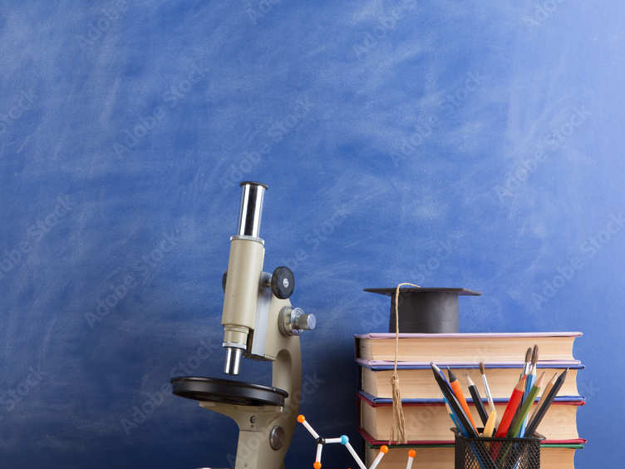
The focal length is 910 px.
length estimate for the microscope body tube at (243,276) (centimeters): 19
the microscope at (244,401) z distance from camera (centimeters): 85
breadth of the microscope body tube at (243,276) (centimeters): 3
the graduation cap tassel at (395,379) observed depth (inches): 34
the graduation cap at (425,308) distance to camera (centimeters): 90
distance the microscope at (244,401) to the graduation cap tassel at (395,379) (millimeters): 144
